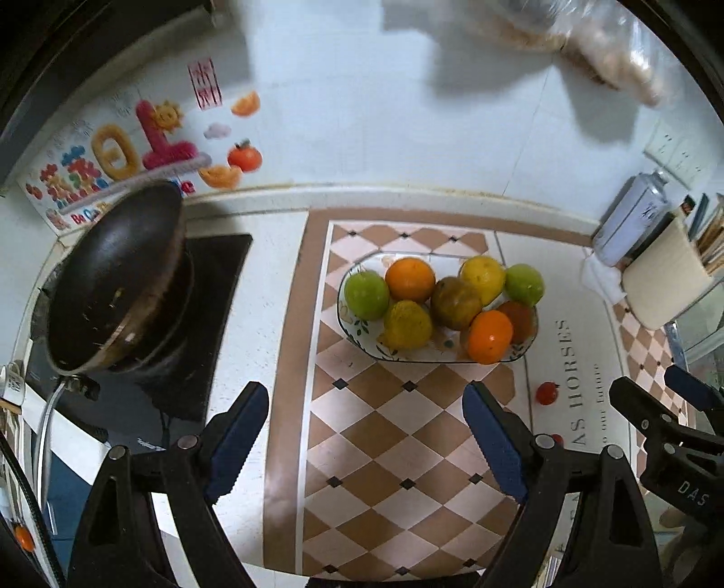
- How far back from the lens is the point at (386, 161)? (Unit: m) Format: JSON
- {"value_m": 0.39}
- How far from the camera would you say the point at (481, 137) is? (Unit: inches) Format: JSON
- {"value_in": 13}
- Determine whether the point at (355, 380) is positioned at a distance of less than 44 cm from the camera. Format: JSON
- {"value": true}
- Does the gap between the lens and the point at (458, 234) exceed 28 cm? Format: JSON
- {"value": true}
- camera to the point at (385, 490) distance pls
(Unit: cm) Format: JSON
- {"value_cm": 27}
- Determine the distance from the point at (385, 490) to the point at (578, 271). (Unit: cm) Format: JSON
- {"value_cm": 50}
